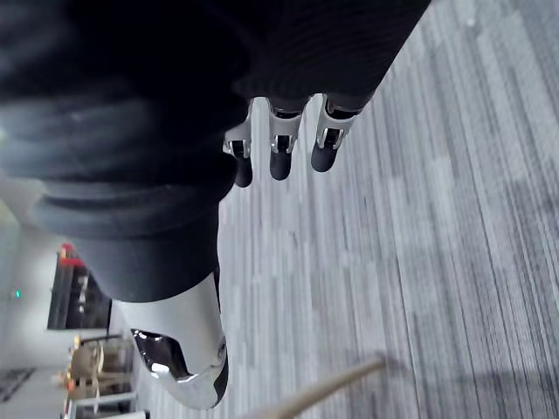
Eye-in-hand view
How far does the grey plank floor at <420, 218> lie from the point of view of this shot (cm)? 63.0 cm
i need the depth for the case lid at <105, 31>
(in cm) I can't tell, because I don't see any case lid.
